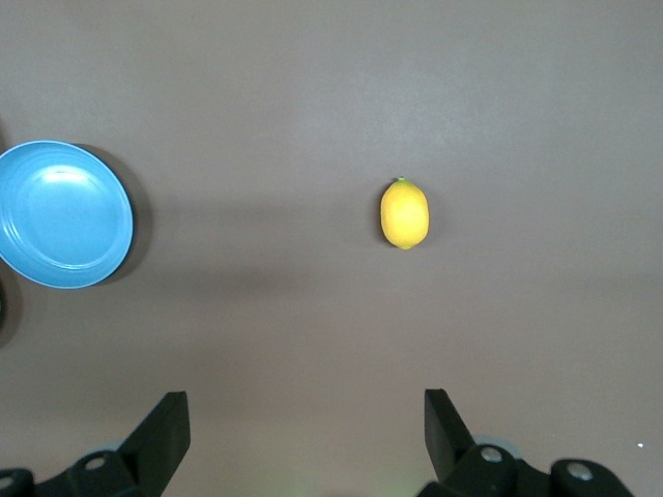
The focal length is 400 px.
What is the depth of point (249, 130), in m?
0.525
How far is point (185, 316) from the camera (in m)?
0.583
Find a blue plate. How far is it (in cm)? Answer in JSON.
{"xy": [63, 213], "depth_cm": 53.9}
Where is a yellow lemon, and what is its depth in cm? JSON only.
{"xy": [405, 213], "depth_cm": 49.9}
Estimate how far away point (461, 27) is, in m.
0.496
